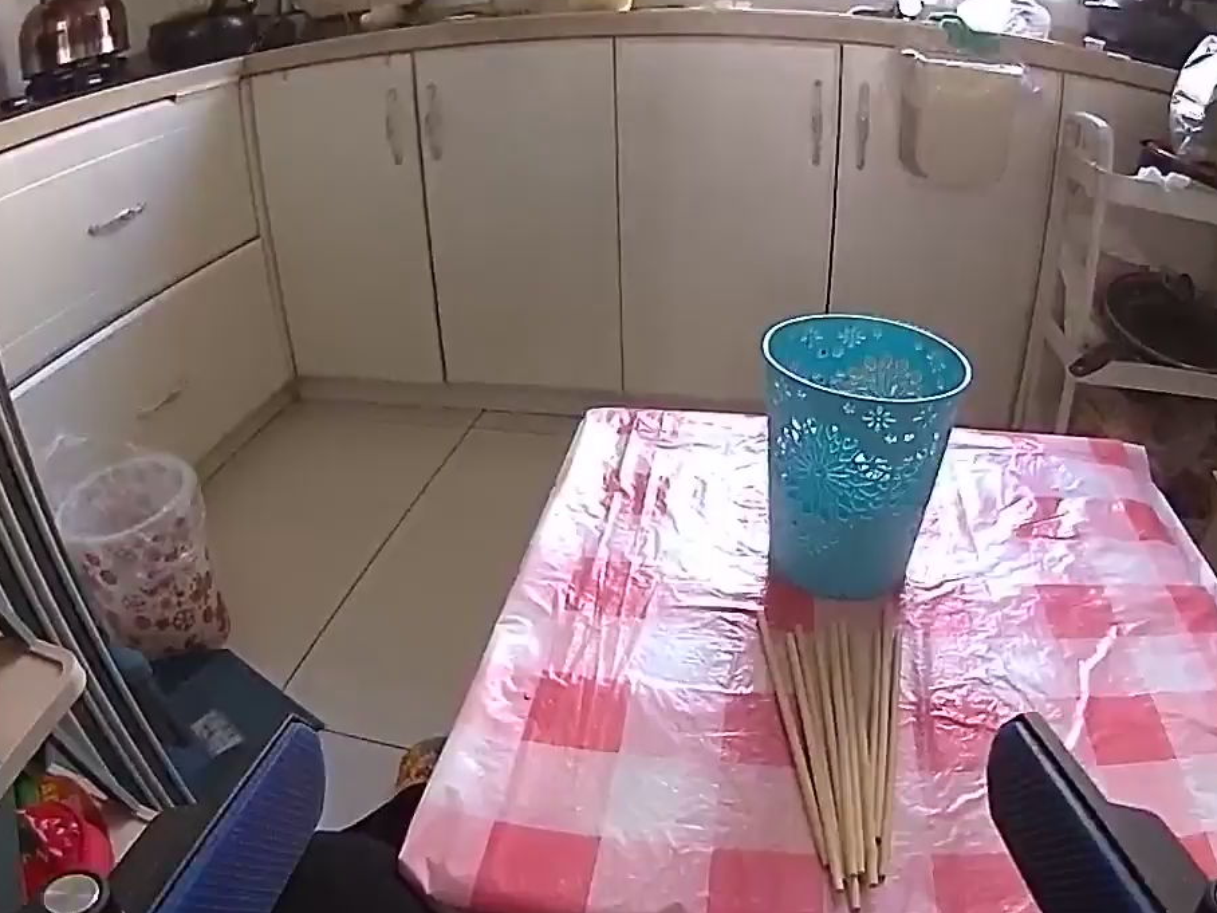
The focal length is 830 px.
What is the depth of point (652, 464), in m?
0.687
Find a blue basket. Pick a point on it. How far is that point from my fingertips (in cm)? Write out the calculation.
Where the fingertips would meet: pixel (649, 704), depth: about 13.1 cm
Blue basket: pixel (839, 510), depth: about 50.8 cm
Ahead = object depth - fingertip depth = 50.8 - 13.1 = 37.7 cm
Right of the fingertips: about 11.9 cm
Down from the fingertips: about -2.1 cm
Straight-line distance = sqrt(ahead^2 + right^2 + down^2) = sqrt(37.7^2 + 11.9^2 + (-2.1)^2) = 39.6 cm
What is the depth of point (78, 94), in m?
1.115
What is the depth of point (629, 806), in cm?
40.5
